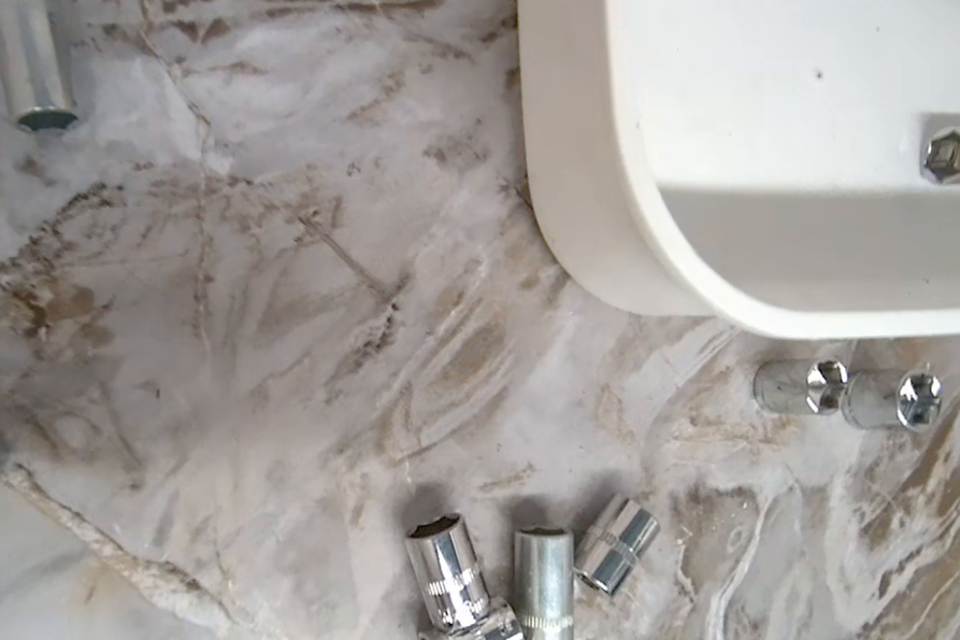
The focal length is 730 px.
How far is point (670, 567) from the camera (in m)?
0.23
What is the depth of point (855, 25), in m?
0.24
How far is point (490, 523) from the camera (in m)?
0.21
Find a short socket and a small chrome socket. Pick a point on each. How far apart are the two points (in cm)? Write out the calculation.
Short socket: at (626, 527), depth ≈ 21.1 cm
Small chrome socket: at (798, 387), depth ≈ 22.7 cm
Gap in the image plane ≈ 7.1 cm
Depth gap = 22.7 - 21.1 = 1.6 cm
Total distance = √(gap in the image plane² + depth gap²) = √(7.1² + 1.6²) = 7.3 cm
